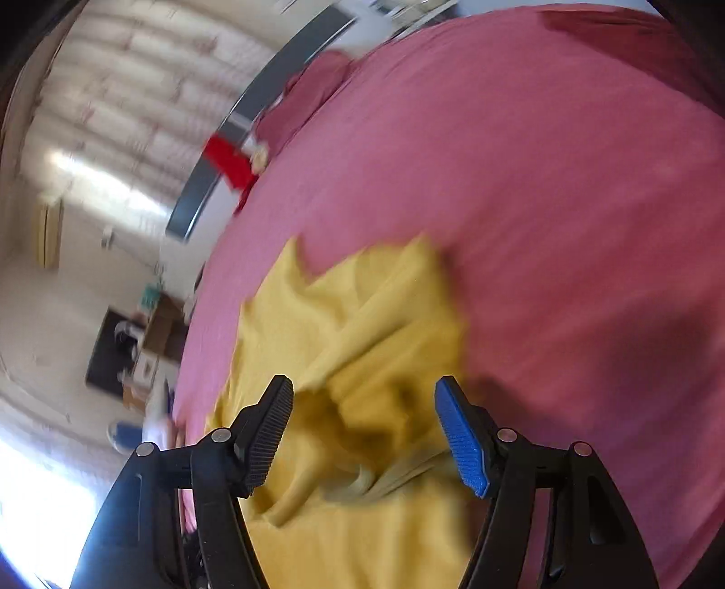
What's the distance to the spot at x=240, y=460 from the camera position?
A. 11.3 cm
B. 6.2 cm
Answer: B.
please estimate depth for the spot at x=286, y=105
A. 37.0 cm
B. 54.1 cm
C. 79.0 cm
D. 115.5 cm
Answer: D.
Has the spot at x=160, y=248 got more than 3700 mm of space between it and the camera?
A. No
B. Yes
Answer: A.
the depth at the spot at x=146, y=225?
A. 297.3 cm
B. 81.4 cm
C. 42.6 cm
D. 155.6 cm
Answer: D.
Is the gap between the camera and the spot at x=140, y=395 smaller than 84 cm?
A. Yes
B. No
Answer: B.
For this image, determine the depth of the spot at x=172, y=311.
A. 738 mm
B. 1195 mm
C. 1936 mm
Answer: C.
